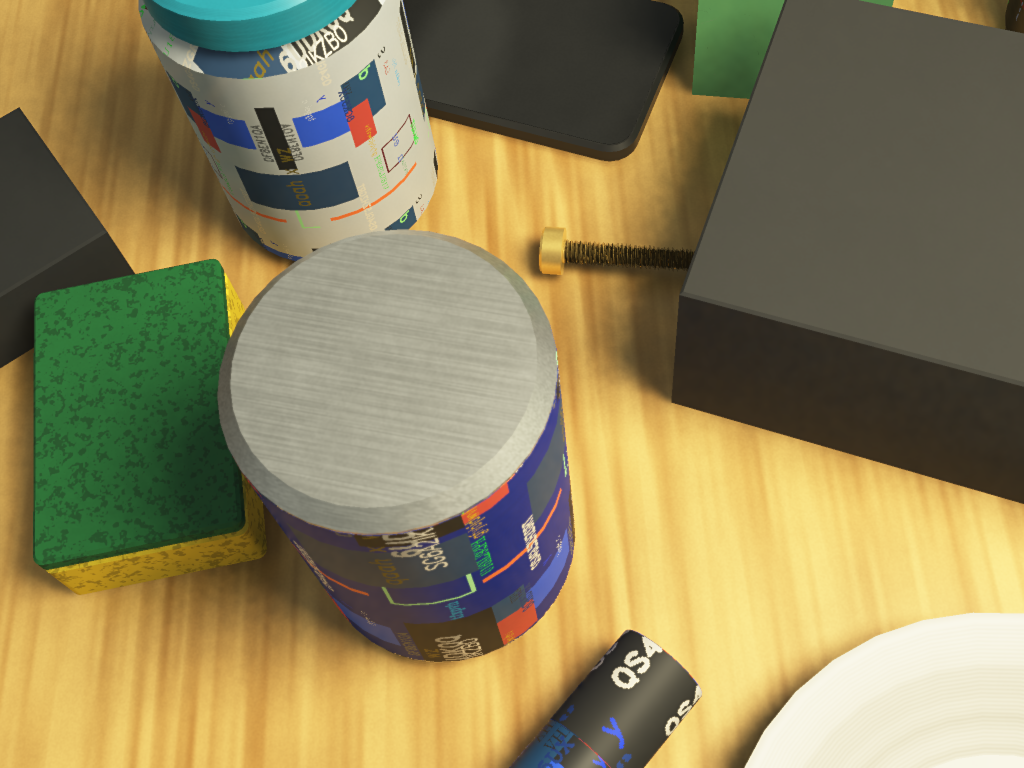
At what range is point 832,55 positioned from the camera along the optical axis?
0.345 m

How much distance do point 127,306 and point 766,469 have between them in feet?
0.648

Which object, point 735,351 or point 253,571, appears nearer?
point 735,351

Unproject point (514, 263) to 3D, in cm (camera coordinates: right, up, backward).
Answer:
(0.1, 4.0, -39.9)

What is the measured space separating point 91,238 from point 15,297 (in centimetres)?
2.9

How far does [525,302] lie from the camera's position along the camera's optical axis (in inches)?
10.37

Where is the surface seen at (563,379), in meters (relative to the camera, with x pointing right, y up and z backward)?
(0.016, 0.001, -0.378)

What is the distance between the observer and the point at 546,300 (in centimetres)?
39.1

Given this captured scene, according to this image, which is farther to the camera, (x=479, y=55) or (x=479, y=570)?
(x=479, y=55)

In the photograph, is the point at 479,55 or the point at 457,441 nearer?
the point at 457,441

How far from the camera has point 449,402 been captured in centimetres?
25.3

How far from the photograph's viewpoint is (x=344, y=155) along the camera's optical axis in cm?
35.4

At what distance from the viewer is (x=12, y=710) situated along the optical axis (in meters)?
0.344

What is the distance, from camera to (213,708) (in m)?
0.339

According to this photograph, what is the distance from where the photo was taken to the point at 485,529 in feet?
0.855

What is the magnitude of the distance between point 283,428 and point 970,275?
0.581ft
